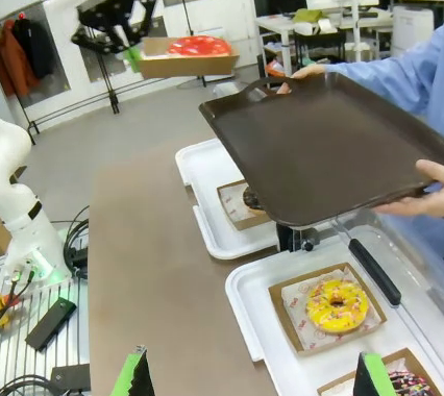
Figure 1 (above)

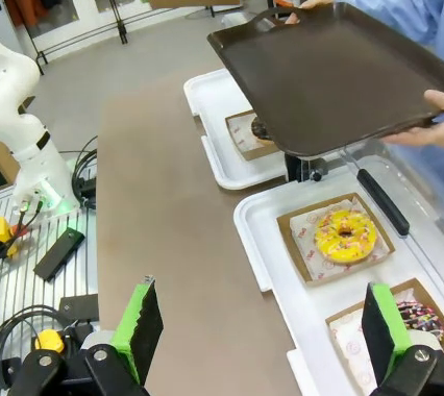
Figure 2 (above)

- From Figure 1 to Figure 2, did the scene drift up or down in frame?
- up
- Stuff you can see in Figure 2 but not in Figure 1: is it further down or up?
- down
